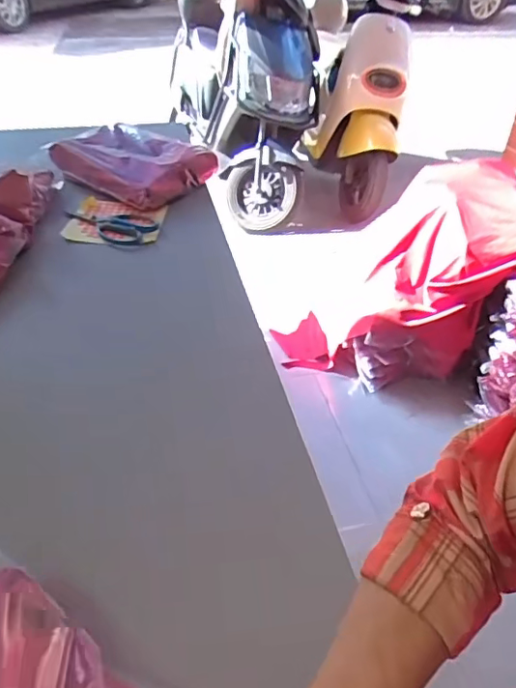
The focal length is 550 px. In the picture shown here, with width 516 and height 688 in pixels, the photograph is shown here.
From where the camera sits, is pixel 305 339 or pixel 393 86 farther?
pixel 393 86

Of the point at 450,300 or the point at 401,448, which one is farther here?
the point at 401,448

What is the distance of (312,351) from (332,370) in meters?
0.09

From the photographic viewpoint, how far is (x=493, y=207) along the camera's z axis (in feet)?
5.15

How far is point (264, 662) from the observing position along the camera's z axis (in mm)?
408

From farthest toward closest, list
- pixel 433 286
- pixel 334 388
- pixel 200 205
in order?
pixel 334 388 > pixel 433 286 > pixel 200 205

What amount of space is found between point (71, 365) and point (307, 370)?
1.12 m

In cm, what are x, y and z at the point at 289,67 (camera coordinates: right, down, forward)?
(15.2, -134.0, 265.6)

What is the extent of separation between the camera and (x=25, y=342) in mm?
718

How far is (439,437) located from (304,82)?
1.82 m

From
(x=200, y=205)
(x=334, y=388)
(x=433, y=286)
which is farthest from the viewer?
(x=334, y=388)

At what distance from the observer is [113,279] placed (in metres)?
0.82

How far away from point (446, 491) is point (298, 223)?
241.7cm

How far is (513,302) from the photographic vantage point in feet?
4.91

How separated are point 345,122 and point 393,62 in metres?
0.35

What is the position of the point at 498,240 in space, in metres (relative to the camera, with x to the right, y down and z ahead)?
(0.682, -0.295, 1.557)

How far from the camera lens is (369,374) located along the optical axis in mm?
1674

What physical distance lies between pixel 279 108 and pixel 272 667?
2.43 m

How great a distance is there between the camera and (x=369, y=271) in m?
1.69

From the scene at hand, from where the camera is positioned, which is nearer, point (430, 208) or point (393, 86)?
point (430, 208)

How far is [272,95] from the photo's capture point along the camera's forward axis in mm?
2514

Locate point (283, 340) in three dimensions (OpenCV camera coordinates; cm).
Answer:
(8.5, -1.1, 182.8)

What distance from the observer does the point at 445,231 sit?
64.28 inches
